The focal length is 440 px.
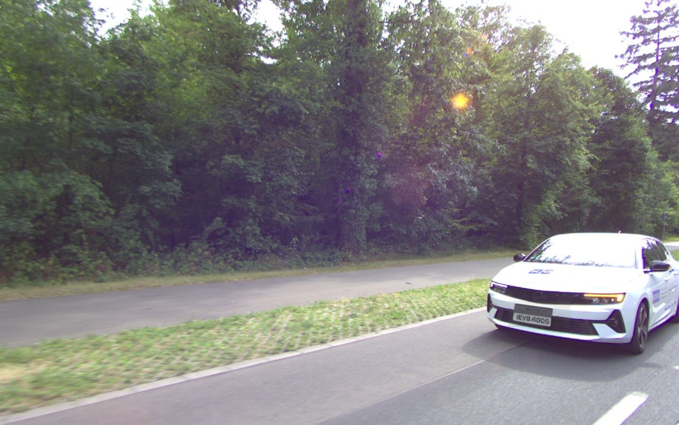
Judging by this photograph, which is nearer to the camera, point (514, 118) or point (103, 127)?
point (103, 127)

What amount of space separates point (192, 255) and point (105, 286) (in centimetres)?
424

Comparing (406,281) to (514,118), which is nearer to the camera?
(406,281)

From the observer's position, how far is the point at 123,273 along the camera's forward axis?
10433 millimetres

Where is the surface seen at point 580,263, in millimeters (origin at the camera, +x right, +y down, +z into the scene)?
(3253, 670, 6240)

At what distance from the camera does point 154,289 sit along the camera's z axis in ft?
28.4

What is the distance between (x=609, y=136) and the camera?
1463 inches

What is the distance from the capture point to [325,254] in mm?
16082

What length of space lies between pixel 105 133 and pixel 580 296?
11446mm

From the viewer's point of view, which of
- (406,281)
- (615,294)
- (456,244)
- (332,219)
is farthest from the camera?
(456,244)

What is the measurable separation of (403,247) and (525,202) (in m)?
11.3

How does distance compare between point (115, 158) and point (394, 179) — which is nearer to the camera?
point (115, 158)

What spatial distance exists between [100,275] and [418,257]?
11759mm

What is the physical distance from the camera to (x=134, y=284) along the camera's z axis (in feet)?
30.1

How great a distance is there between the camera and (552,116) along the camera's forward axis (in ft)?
74.3

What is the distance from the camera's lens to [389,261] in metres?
15.7

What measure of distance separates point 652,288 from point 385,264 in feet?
31.0

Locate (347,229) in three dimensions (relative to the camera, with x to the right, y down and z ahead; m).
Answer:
(0.30, 0.63, 17.14)

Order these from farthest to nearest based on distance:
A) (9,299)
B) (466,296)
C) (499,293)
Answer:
(466,296) > (9,299) > (499,293)

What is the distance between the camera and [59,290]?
8.12 meters

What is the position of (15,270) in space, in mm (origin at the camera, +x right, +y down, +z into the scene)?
(-6824, 1185, 8890)

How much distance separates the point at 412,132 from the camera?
768 inches

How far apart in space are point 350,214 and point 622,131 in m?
26.7
